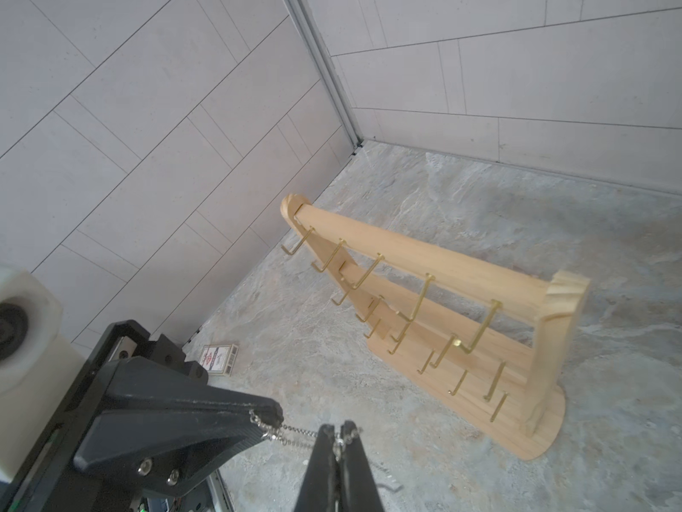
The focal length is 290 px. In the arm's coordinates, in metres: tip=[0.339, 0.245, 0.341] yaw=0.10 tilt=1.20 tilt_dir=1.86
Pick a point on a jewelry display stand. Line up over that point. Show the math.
Jewelry display stand: at (425, 261)
Going straight down, the gripper lands at: (465, 499)
Error right in the picture ≈ 0.037 m, after correcting for the viewing angle (in raw pixels, the point is left of the landing spot)
Error up in the picture ≈ 0.096 m
Picture right, in the arm's axes = (cos(yaw), sin(yaw)) = (cos(0.10), sin(0.10)) = (0.995, 0.100)
Picture up, in the arm's axes = (-sin(yaw), cos(yaw)) = (-0.100, 0.995)
Move = error right · picture right + error up · picture up = 0.037 · (0.995, 0.100) + 0.096 · (-0.100, 0.995) = (0.027, 0.099) m
Target = tip + move = (0.339, 0.245) + (0.027, 0.099) = (0.366, 0.344) m
Length of the move = √(0.027² + 0.099²) = 0.103 m
Lined up before the move (within 0.02 m)? 0.103 ≥ 0.02, so no
